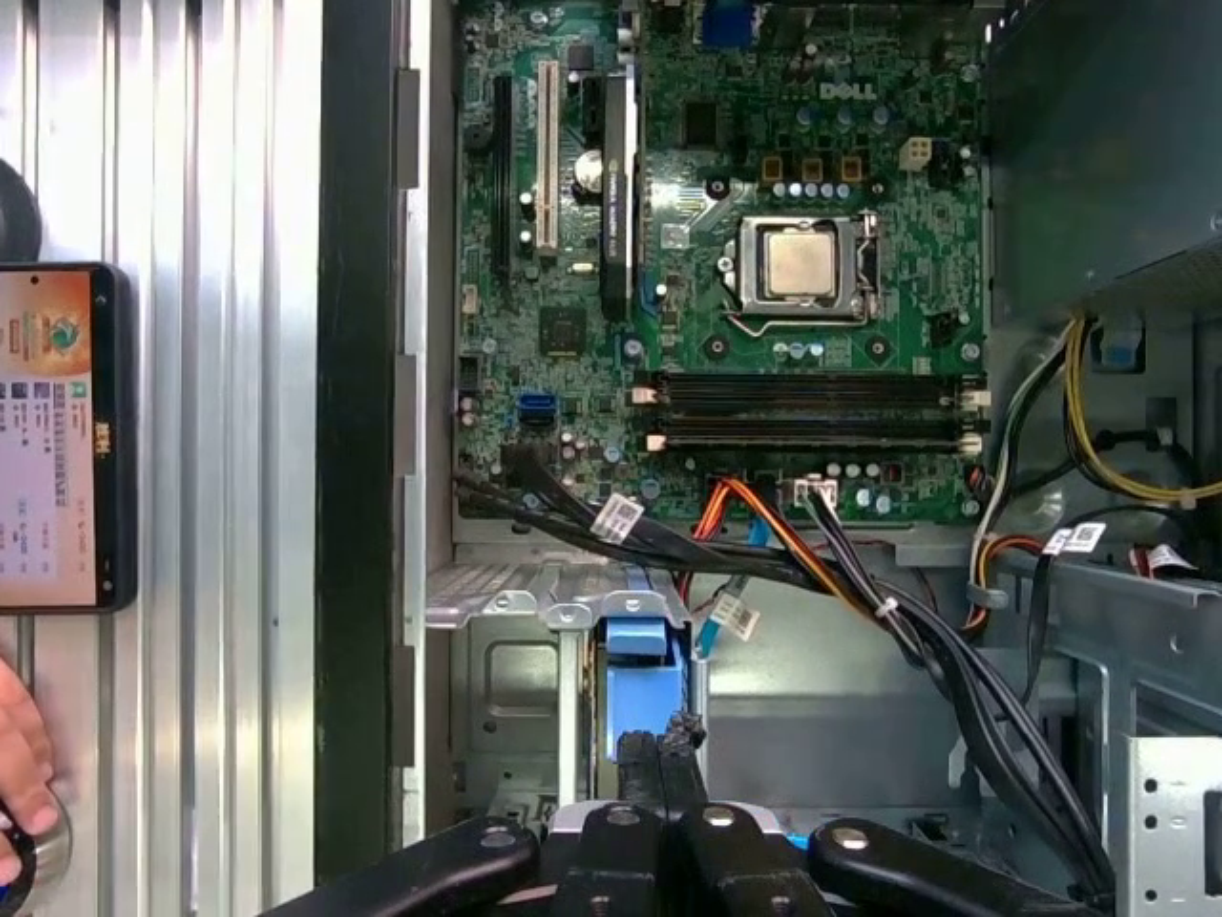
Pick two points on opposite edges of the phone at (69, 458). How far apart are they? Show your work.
Physical span ~ 16.5 cm
Opposite edges: (69, 262), (69, 612)
Span in the image = 612 - 262 = 350 px
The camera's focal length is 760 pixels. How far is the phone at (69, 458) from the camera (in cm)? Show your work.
Depth = focal length * physical span / span in the image = 760 * 16.5 / 350 = 35.8 cm
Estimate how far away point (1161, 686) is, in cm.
23.6
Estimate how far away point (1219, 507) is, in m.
0.348
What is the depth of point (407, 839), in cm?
19.7
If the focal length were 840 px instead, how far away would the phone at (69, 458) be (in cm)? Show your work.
Depth = focal length * physical span / span in the image = 840 * 16.5 / 350 = 39.6 cm
